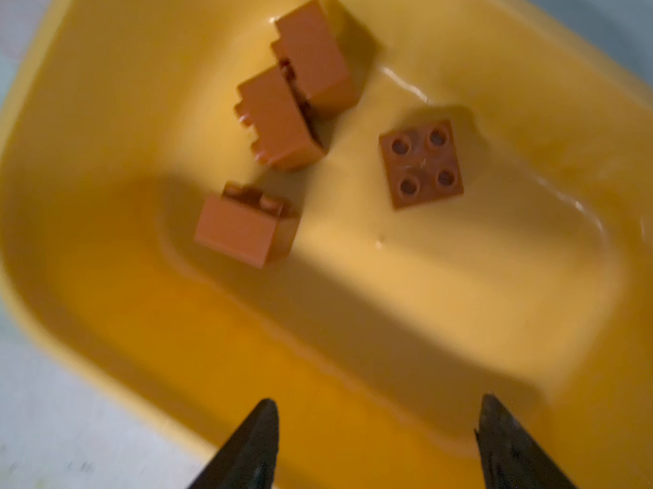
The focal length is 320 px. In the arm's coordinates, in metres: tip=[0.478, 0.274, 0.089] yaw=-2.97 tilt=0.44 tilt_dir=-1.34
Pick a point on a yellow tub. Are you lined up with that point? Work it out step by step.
Yellow tub: pixel (599, 290)
Where the gripper would land: (373, 329)
Error right in the picture ≈ 0.114 m
Error up in the picture ≈ 0.020 m
Picture right, in the arm's axes = (cos(yaw), sin(yaw)) = (cos(-2.97), sin(-2.97)) = (-0.985, -0.171)
Picture up, in the arm's axes = (-sin(yaw), cos(yaw)) = (0.171, -0.985)
Move = error right × picture right + error up × picture up = 0.114 × (-0.985, -0.171) + 0.020 × (0.171, -0.985) = (-0.109, -0.039) m
Target = tip + move = (0.478, 0.274) + (-0.109, -0.039) = (0.369, 0.235) m
Distance to move = √((-0.109)² + (-0.039)²) = 0.116 m
Lined up (within 0.02 m)? 0.116 ≥ 0.02, so no
